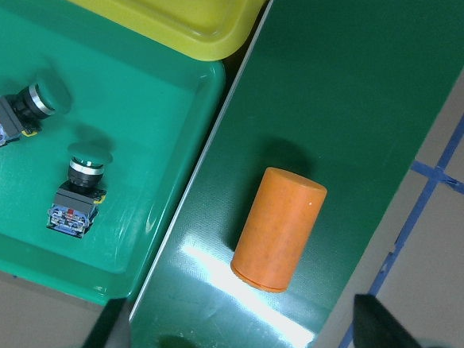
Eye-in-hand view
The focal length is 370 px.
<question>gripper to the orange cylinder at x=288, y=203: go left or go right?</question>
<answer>right</answer>
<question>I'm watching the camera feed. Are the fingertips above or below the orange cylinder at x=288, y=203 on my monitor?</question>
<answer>below</answer>
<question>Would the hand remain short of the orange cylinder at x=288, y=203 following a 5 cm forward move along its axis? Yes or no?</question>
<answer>yes</answer>
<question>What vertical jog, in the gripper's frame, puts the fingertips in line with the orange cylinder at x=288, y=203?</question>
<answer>up 2.6 cm</answer>
